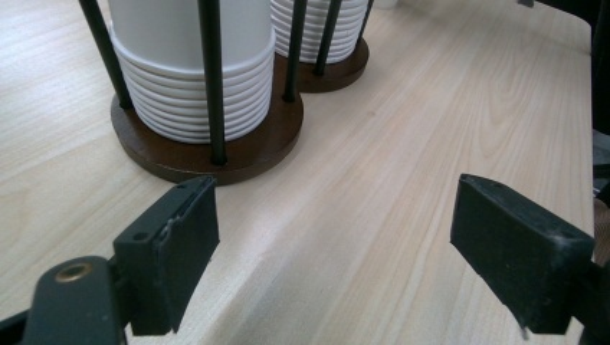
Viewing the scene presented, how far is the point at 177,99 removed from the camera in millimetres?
140

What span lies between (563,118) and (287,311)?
0.899 ft

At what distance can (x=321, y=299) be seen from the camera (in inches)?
5.30

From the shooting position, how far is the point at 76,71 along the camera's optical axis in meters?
0.197

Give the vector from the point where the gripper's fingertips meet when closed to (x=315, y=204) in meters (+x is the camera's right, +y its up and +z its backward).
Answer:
(-0.004, -0.009, -0.051)

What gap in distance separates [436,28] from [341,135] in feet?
0.692

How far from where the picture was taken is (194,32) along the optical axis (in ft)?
0.392

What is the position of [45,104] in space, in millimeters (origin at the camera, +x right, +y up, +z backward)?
(-149, 39, -177)

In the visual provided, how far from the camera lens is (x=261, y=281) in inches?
5.33

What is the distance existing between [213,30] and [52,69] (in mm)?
162

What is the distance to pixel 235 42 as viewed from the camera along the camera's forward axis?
128 millimetres

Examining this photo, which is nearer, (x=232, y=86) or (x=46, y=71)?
(x=232, y=86)

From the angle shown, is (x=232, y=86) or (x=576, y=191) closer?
(x=232, y=86)

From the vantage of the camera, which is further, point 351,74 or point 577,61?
point 577,61

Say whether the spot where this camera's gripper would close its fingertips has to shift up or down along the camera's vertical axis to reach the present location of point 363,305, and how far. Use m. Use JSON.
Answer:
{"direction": "down", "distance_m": 0.051}

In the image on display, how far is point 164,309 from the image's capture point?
0.211 ft

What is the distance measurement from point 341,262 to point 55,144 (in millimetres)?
159

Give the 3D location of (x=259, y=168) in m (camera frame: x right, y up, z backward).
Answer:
(-0.024, 0.002, -0.165)

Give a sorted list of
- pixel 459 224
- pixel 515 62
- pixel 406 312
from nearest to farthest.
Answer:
pixel 459 224, pixel 406 312, pixel 515 62

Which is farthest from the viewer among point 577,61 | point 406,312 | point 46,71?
point 577,61

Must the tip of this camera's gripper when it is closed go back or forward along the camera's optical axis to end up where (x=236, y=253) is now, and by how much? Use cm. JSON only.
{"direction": "forward", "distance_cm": 2.8}

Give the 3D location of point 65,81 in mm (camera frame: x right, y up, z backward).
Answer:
(-148, 56, -190)

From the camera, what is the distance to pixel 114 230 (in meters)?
0.139

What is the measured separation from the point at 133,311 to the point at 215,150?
9.2 cm

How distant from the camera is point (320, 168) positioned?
180 mm

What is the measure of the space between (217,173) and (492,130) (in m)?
0.200

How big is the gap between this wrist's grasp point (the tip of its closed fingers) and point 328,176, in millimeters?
64
